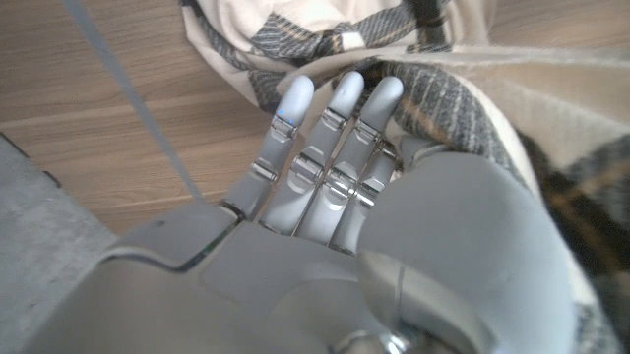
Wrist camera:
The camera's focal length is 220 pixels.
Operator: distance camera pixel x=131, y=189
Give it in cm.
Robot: 40.6
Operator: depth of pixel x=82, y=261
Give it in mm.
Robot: 424
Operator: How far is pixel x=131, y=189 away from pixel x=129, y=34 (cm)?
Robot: 25.8
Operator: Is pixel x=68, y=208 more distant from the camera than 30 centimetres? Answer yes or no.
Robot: Yes
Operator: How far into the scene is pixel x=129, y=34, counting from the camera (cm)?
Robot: 25.9
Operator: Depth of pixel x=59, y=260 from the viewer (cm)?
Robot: 39.1
